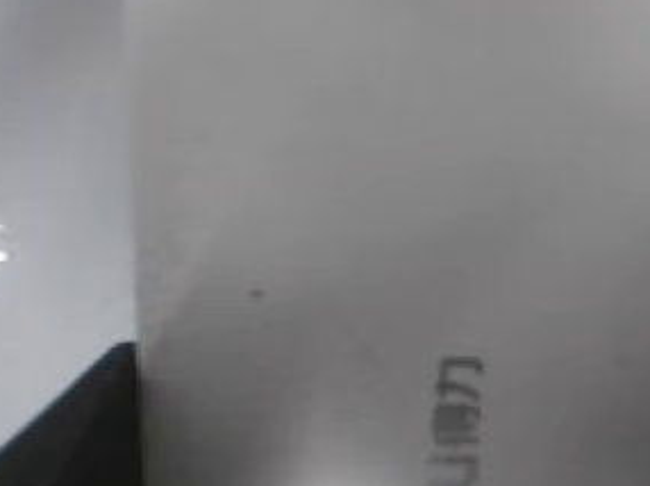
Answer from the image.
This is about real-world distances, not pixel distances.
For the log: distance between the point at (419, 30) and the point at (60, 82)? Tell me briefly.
Close to 0.097 m.
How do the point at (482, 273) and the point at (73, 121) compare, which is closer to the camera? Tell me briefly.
I'd say the point at (482, 273).
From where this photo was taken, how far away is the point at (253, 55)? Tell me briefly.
It's roughly 0.100 m from the lens.
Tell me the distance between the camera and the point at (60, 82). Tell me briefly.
It's 0.181 m away.
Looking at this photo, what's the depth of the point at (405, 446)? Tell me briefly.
That's 0.106 m.
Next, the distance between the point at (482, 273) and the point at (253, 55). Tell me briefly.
About 0.029 m, straight-line.
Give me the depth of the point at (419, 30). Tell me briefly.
It's about 0.098 m away.
